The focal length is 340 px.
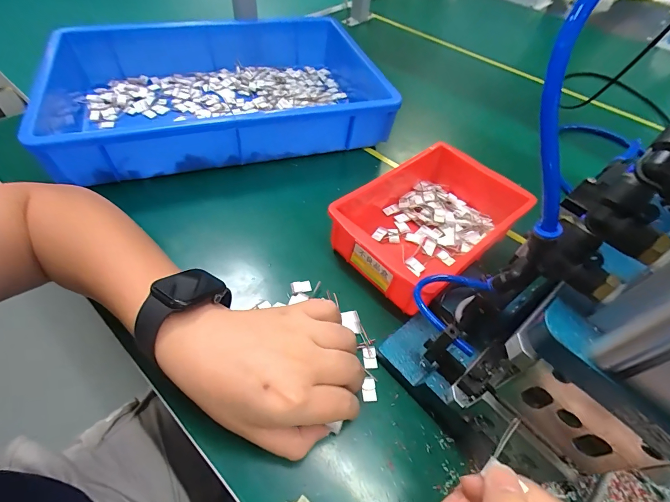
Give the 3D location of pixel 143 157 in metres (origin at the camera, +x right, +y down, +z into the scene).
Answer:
(-0.221, -0.107, 0.387)

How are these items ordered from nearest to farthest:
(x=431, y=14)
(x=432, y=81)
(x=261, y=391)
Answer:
(x=261, y=391), (x=432, y=81), (x=431, y=14)

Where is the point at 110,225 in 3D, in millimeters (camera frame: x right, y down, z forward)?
(-193, -22, 285)

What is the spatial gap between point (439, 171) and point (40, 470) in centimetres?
59.3

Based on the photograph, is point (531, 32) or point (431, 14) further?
point (431, 14)

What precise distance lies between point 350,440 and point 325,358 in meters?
0.088

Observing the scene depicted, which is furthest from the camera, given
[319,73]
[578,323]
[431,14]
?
[431,14]

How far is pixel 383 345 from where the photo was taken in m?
0.303

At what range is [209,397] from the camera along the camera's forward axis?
8.75 inches

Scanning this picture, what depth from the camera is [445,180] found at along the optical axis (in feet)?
1.485

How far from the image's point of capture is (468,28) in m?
1.131

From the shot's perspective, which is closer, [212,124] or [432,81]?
[212,124]

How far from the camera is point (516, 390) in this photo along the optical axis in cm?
19.6

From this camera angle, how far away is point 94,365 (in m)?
0.943

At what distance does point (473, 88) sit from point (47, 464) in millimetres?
950

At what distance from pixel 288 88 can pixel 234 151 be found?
0.671ft

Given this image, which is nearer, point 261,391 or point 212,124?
point 261,391

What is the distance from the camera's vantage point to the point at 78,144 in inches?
13.44

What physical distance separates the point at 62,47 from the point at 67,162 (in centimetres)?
28.0

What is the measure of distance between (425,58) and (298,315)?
2.406 ft

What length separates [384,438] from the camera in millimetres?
272

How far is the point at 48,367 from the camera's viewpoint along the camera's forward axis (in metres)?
0.890

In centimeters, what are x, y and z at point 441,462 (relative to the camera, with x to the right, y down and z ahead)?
(8.3, 16.4, 26.7)
